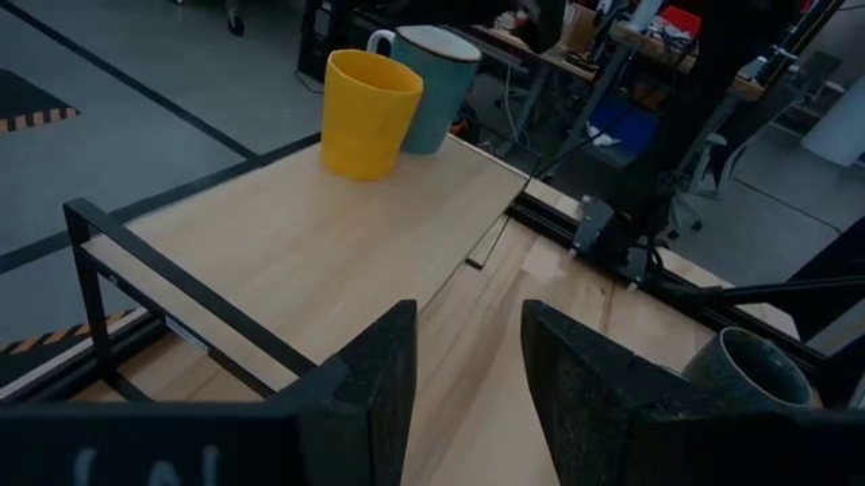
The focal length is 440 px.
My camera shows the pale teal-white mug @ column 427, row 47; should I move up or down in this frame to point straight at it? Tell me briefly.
Shift up.
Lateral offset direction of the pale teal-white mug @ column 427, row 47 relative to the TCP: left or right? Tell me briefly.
The answer is left.
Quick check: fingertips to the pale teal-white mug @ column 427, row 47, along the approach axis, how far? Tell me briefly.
36.7 cm from the fingertips.
